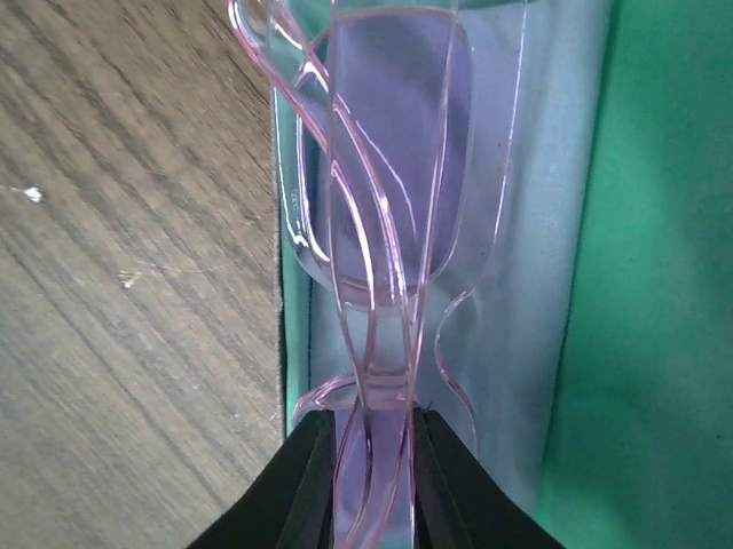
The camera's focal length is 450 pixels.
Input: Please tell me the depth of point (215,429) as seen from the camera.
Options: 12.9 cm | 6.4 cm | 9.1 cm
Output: 12.9 cm
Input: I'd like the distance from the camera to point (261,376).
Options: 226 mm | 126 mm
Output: 126 mm
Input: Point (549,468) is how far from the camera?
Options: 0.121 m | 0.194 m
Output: 0.121 m
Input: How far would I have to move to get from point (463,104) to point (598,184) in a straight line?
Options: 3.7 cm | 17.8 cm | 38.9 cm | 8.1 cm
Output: 3.7 cm
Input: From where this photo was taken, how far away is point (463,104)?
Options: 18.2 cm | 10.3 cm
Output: 10.3 cm
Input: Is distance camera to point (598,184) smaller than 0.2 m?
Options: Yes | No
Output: Yes
